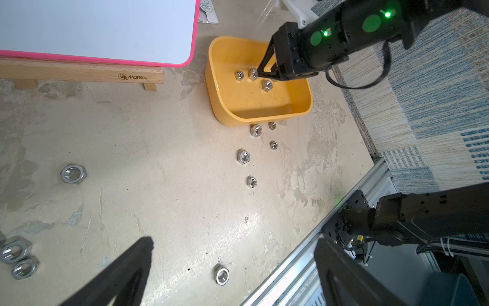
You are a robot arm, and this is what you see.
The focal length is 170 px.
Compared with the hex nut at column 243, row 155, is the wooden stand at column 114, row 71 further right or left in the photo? left
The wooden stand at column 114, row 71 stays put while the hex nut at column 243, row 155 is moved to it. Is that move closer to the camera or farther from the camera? closer
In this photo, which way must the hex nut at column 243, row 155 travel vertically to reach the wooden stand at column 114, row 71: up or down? up
